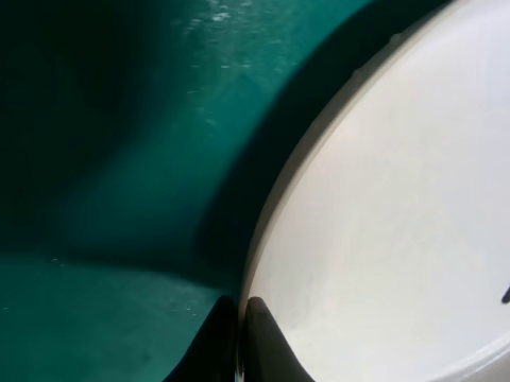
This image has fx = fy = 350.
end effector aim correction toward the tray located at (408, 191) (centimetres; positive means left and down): -5.0, -2.8
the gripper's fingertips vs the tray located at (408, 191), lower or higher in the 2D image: lower
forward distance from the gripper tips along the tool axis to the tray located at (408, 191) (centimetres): 2.0
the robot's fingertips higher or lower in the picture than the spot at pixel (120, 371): higher
